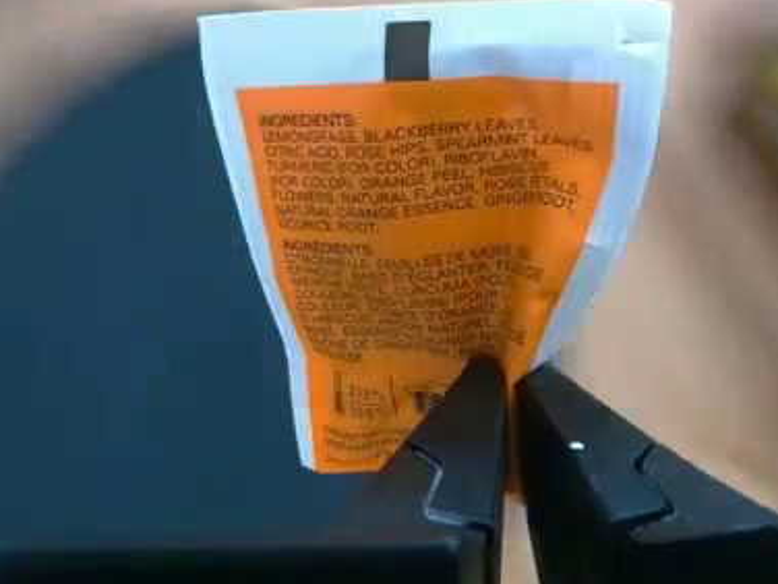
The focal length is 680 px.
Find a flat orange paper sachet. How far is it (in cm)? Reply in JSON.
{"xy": [419, 241], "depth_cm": 10.0}
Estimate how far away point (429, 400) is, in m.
0.11
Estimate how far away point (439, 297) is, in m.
0.10
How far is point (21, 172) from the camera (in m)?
0.39
